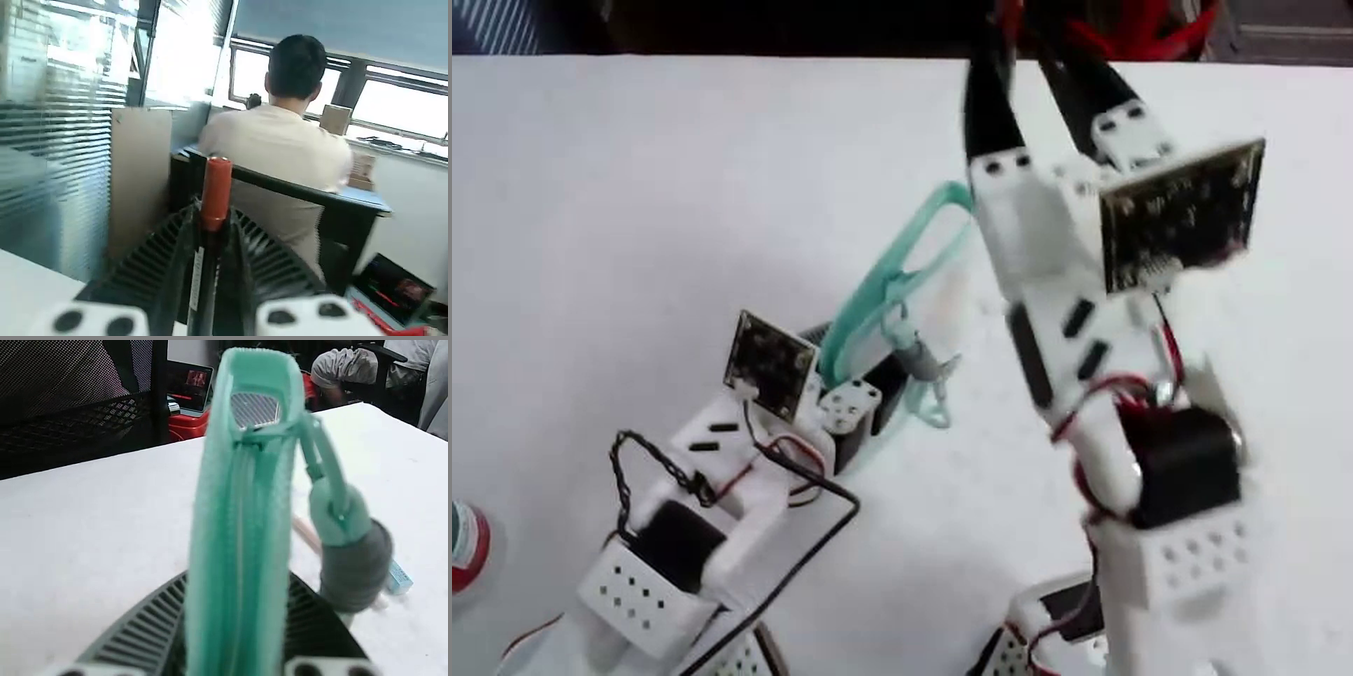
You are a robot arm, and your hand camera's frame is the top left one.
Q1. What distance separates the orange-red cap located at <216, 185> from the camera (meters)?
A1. 0.130 m

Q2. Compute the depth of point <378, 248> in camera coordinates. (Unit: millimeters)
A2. 2011 mm

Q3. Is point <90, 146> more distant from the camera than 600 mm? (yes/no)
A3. yes

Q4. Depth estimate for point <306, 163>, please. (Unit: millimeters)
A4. 808 mm

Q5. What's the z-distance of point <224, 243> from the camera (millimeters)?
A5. 129 mm

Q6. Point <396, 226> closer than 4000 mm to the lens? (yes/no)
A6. yes

